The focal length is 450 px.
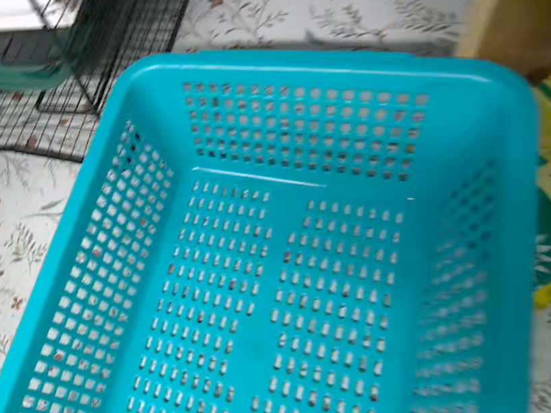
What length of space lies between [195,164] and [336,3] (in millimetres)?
205

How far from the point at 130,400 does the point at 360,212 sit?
22.7 centimetres

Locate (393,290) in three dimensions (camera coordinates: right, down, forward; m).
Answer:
(0.077, 0.056, 0.363)

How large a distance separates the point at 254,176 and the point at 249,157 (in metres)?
0.02

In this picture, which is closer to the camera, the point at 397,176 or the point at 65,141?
the point at 397,176

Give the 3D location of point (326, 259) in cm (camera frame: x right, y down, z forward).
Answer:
(3.4, 3.8, 37.5)

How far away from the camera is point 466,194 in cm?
32.8

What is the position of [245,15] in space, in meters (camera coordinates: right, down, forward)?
(-0.036, -0.187, 0.490)

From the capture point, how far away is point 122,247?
0.34m

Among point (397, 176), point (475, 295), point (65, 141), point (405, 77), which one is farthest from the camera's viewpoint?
point (65, 141)

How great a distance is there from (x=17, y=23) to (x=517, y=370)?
14.41 inches

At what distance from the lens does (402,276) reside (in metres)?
0.37

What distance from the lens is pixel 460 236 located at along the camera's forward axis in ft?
1.06

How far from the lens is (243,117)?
368 mm

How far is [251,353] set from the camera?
34.7cm

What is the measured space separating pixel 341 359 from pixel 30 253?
28.9 centimetres

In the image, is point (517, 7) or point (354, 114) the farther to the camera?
point (354, 114)

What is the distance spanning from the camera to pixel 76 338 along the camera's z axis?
0.974ft

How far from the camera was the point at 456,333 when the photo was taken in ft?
0.97

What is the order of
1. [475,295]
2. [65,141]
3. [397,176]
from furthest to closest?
[65,141] → [397,176] → [475,295]

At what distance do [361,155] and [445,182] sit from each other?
5.7 cm

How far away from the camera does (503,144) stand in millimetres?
291
